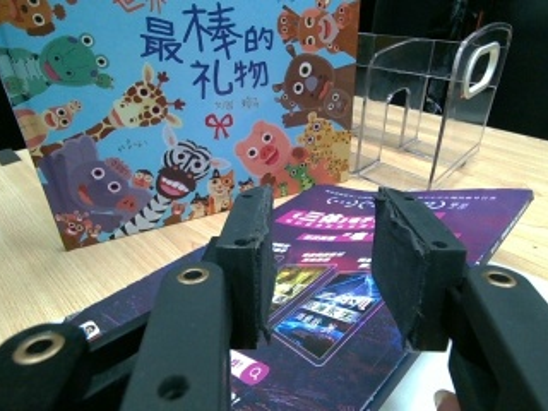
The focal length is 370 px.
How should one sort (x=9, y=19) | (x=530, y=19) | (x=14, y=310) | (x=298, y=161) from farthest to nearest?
(x=530, y=19)
(x=298, y=161)
(x=14, y=310)
(x=9, y=19)

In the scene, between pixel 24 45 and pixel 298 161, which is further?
pixel 298 161

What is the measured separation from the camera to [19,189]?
39.3cm

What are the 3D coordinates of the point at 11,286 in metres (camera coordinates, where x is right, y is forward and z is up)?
(-0.183, 0.267, -0.057)

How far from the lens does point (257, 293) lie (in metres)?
0.08

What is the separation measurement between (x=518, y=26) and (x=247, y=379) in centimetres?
195.4

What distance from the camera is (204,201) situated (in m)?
0.33

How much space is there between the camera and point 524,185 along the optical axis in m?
0.38

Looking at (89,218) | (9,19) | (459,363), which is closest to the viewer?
(459,363)

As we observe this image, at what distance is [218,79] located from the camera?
0.942 feet

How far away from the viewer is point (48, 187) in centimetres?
27.2

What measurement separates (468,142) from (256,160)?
0.741ft

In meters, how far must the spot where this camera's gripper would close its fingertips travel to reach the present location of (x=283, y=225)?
0.19

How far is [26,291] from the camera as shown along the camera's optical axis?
0.860ft

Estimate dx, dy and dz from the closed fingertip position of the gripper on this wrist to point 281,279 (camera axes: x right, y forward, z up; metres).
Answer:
(-0.010, 0.115, -0.039)

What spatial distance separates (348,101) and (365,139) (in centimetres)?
5.7

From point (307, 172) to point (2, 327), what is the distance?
0.26m

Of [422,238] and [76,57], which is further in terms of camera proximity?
[76,57]

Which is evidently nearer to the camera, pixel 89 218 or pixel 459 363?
pixel 459 363

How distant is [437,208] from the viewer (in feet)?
0.82

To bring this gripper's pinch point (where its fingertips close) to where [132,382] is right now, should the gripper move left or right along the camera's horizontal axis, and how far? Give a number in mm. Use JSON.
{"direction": "left", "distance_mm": 33}

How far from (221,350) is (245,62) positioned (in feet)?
0.89

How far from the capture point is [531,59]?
1454 mm

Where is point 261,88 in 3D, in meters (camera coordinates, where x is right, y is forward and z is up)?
(-0.010, 0.304, 0.096)

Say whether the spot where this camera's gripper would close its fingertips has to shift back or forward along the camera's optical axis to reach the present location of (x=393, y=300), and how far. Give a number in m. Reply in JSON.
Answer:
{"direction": "back", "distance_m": 0.021}

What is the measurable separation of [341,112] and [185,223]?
0.18 metres

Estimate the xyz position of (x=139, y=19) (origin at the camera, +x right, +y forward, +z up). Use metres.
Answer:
(-0.088, 0.248, 0.122)
